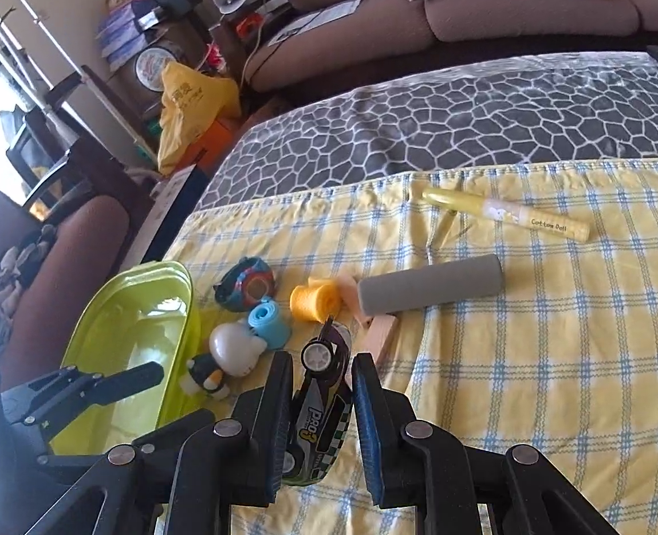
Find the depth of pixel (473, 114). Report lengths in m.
0.357 m or so.

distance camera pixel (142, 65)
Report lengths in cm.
I'd say 128.3 cm.

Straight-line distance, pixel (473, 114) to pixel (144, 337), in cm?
Around 46.1 cm.

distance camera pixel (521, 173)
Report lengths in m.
Somewhere near 0.278 m.

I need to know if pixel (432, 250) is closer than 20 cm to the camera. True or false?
false

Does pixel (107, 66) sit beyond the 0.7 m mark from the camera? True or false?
true

